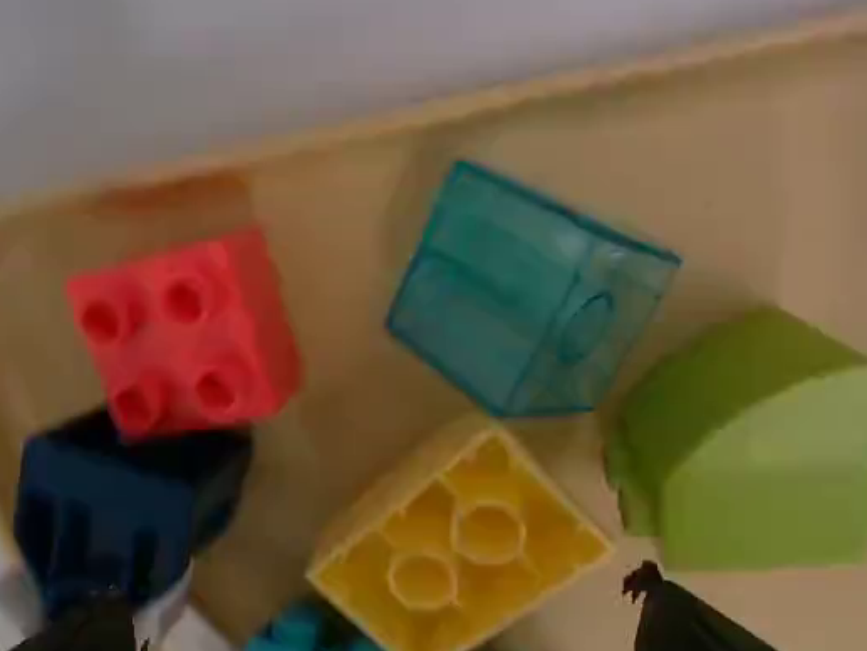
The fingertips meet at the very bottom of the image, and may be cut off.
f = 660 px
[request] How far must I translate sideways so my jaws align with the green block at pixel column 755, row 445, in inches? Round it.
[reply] right 2 inches
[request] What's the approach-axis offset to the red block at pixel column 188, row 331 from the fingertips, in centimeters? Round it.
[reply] approximately 4 centimeters
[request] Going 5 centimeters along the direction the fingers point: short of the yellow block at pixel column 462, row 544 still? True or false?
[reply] false
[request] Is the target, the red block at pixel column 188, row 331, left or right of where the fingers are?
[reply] left
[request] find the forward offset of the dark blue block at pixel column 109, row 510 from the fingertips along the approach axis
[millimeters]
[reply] approximately 27 millimeters
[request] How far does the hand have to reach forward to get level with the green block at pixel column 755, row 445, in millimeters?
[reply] approximately 16 millimeters
